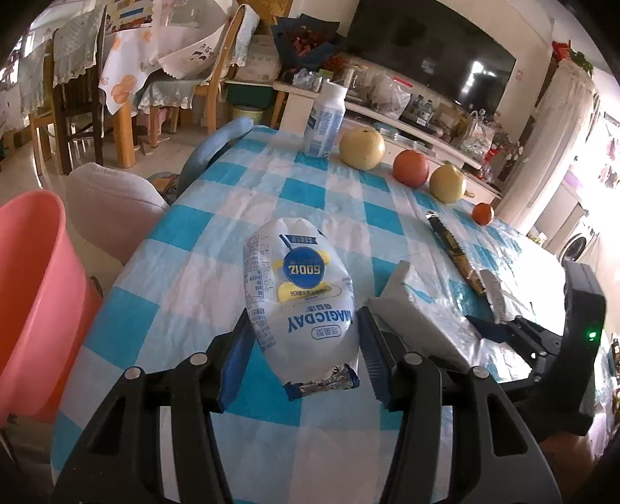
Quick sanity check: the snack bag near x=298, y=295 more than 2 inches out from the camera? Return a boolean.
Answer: true
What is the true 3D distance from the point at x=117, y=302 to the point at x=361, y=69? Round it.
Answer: 60 inches
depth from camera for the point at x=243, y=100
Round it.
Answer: 47 inches
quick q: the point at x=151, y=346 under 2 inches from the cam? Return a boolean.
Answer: false
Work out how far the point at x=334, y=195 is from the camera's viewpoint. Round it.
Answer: 12 inches
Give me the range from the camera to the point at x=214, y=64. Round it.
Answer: 34 inches
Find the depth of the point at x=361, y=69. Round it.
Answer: 42 inches
